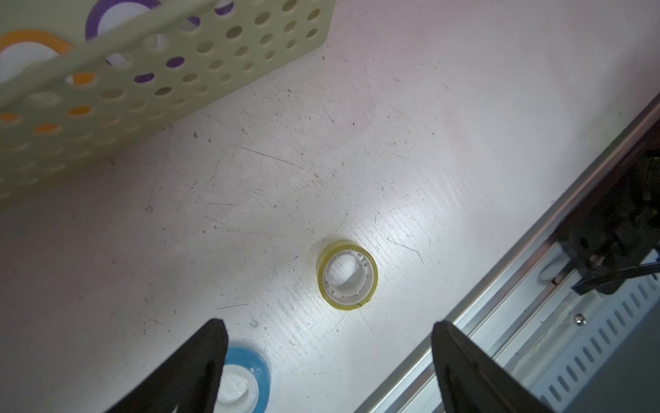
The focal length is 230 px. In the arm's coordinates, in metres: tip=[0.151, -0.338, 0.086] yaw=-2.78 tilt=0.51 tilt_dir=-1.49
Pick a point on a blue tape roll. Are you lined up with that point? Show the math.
Blue tape roll: at (247, 376)
Spot straight below the gripper: (317, 286)
Gap right in the image: about -0.048 m
Gap up in the image: about -0.059 m
Image right, in the arm's axes = (cos(yaw), sin(yaw)) = (cos(-2.78), sin(-2.78)) = (-0.935, -0.354)
Image up, in the arm's axes = (-sin(yaw), cos(yaw)) = (0.354, -0.935)
Move = gap right * image right + gap up * image up = -0.048 * (-0.935, -0.354) + (-0.059) * (0.354, -0.935) = (0.024, 0.072) m
Goal = tip + move = (0.151, -0.338) + (0.024, 0.072) = (0.175, -0.266) m
Length of the move = sqrt(0.024^2 + 0.072^2) = 0.076 m
Lined up (within 0.02 m)? 0.076 >= 0.02, so no
